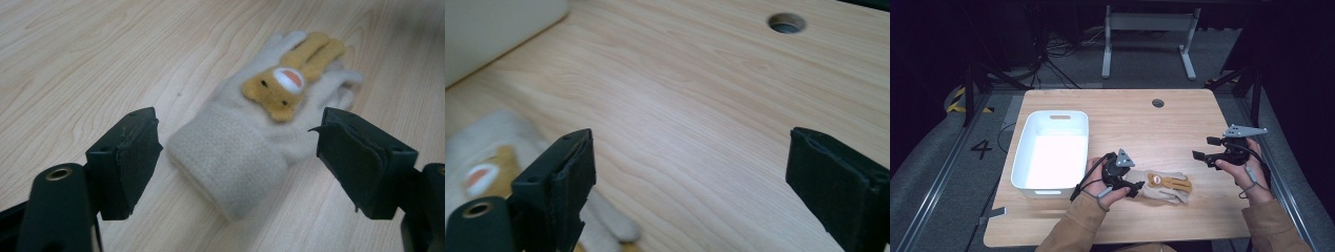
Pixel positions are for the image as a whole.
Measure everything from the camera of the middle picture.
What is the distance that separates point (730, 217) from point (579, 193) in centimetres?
14.9

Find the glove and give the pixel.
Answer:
(491, 172)

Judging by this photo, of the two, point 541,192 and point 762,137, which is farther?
point 762,137

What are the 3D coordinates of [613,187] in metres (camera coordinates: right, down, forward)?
(-0.046, 0.053, 0.222)

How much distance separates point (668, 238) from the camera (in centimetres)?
19.3

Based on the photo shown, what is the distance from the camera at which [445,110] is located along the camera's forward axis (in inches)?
11.68

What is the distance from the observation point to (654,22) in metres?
0.368

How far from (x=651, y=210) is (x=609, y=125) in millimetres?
100

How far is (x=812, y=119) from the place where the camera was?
0.248m

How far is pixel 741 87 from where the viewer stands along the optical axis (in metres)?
0.279

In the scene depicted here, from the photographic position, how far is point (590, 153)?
3.56 inches

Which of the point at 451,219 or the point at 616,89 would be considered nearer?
the point at 451,219

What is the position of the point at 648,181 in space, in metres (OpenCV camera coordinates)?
(-0.017, 0.048, 0.222)

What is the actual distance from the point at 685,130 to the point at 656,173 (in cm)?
5.3

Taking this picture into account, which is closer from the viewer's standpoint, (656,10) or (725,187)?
(725,187)

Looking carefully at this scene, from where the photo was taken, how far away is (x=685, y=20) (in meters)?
0.366

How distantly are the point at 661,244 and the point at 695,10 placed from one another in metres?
0.322

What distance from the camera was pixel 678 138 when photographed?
24.6 centimetres
